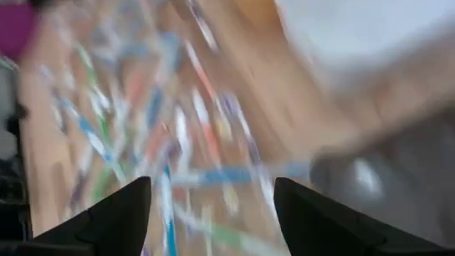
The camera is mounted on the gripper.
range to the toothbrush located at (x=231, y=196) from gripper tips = 0.224 m
